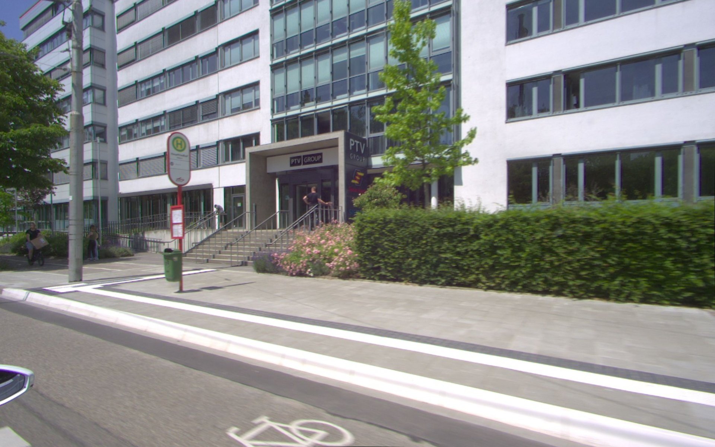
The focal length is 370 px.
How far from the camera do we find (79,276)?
1048 centimetres

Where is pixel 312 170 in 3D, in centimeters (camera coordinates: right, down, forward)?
(-251, -315, 2012)

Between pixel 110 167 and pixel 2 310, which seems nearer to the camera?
pixel 2 310

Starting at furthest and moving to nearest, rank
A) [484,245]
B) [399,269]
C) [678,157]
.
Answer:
[678,157], [399,269], [484,245]

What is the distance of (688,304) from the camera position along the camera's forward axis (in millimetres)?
6465

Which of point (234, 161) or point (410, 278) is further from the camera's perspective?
point (234, 161)

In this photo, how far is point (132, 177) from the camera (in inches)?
1228

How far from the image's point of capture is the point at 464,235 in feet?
27.5

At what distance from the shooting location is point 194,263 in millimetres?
14863

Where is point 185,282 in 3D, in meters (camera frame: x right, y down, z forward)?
(-4.62, 1.34, 9.77)

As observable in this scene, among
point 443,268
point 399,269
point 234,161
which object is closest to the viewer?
point 443,268

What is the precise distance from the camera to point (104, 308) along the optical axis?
687 centimetres

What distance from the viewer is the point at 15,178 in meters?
14.9

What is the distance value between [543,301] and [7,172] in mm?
19347

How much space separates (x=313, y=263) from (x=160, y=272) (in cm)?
557

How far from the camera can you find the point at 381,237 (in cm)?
930

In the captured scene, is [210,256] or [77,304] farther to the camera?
[210,256]

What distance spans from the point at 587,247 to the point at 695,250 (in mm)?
1552

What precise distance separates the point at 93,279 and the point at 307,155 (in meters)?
11.1

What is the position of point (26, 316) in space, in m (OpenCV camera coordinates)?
(-6.20, 1.54, 6.85)

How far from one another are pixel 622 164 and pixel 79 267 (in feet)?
67.4

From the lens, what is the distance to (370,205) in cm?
1392

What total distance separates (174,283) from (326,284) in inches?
163
